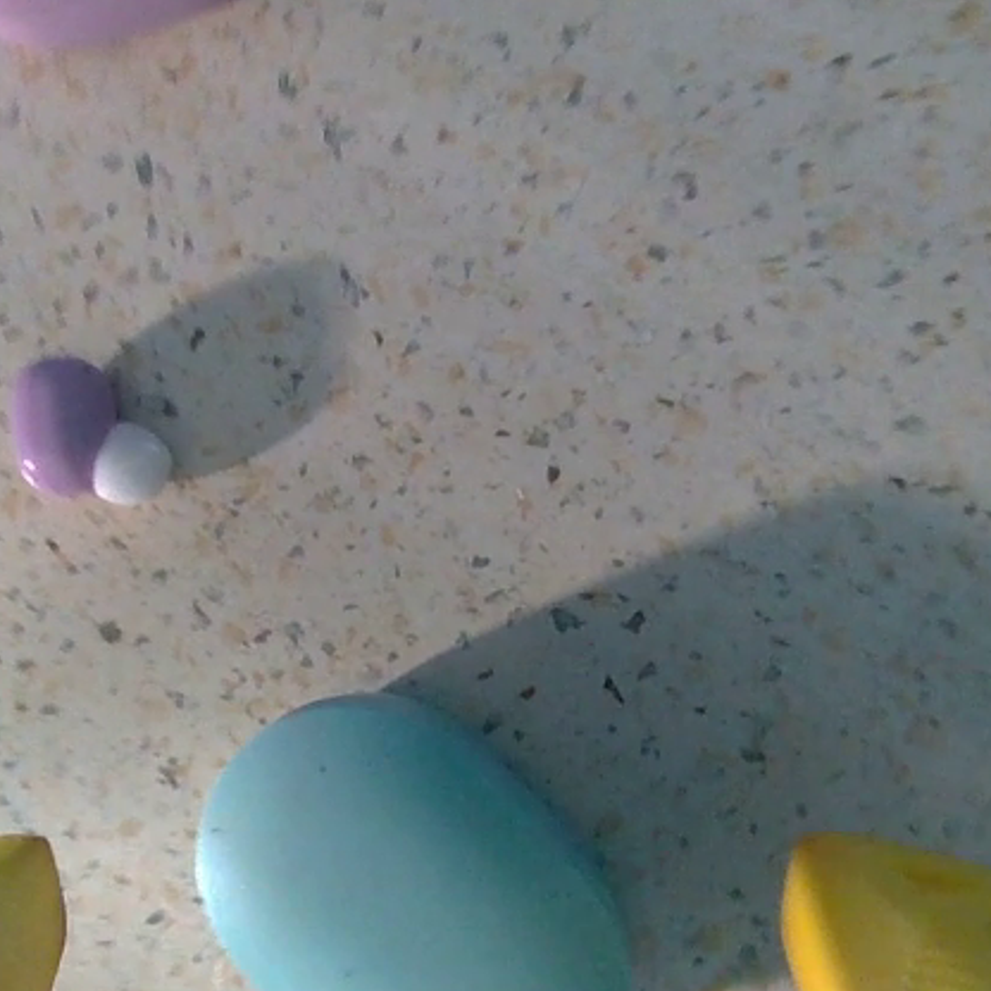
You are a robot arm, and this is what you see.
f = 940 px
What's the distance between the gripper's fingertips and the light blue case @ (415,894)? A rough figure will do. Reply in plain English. Straight-line range from the fingertips to the light blue case @ (415,894): 2 centimetres.
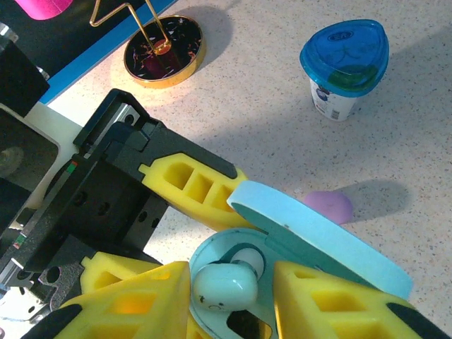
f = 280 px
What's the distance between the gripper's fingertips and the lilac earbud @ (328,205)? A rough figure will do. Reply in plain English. Straight-line range from the fingertips to the lilac earbud @ (328,205): 27 centimetres.
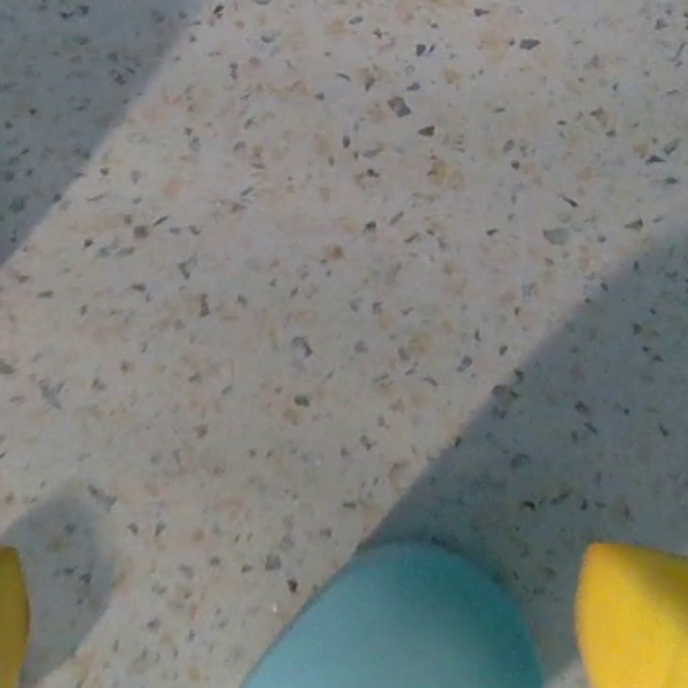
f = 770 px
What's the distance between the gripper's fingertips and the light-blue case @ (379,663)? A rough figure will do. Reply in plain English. Straight-line range from the fingertips to the light-blue case @ (379,663): 3 centimetres.
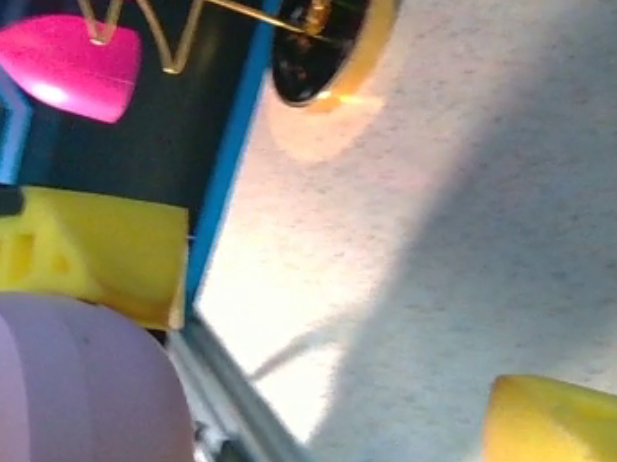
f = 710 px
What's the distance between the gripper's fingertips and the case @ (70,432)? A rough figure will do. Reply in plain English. Straight-line range from the fingertips to the case @ (70,432): 2 centimetres.
